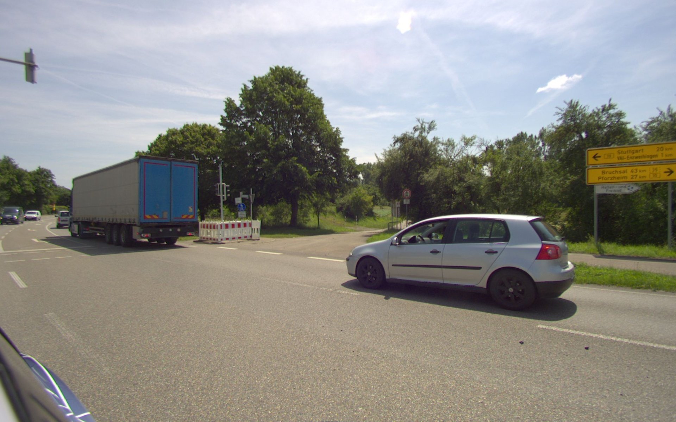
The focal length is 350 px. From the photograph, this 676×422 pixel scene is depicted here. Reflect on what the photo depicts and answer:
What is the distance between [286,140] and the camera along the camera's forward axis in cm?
2830

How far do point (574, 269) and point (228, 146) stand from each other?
87.4ft

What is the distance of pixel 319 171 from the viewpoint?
3103 cm

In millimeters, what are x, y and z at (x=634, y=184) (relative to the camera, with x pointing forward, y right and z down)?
(11860, 10181, -821)

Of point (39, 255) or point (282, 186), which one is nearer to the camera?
point (39, 255)

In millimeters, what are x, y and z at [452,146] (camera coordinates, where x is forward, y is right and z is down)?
(21085, 7216, -3691)

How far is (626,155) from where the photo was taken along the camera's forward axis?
1188 cm

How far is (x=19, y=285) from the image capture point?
7.81m

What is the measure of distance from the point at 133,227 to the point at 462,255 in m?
15.0

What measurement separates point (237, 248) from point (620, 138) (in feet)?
59.6

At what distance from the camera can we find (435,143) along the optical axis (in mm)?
24597

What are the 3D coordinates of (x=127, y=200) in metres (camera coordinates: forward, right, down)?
(15.82, -9.22, -0.38)

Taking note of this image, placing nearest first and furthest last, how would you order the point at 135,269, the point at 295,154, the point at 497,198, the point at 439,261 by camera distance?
the point at 439,261 < the point at 135,269 < the point at 497,198 < the point at 295,154

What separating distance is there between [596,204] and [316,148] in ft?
76.4

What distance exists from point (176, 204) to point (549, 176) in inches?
640

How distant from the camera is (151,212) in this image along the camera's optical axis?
14.3 metres

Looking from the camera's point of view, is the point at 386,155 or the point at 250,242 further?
the point at 386,155

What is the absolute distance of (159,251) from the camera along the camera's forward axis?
49.9ft

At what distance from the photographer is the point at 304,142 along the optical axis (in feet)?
112

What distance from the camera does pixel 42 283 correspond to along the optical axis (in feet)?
25.9

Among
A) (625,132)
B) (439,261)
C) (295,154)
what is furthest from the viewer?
(295,154)

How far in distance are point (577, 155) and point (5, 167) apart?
103 meters

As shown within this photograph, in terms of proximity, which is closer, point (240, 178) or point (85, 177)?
point (85, 177)
